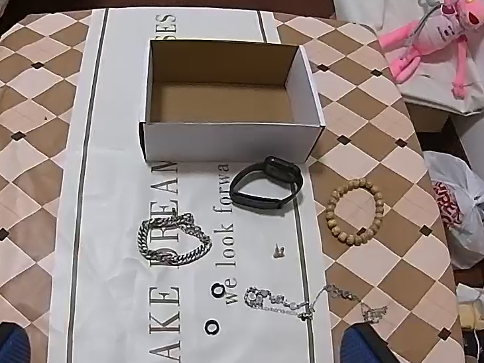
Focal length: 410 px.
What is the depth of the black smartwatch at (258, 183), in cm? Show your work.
Physical span ≈ 7.6 cm
Endpoints: (231, 183), (302, 183)
Apparent span = 302 − 231 = 71 px
Depth = focal length × physical span ÷ apparent span = 410 × 7.6 ÷ 71 = 43.9 cm
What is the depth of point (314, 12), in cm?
123.7
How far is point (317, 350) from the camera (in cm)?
35.8
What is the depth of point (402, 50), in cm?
88.0
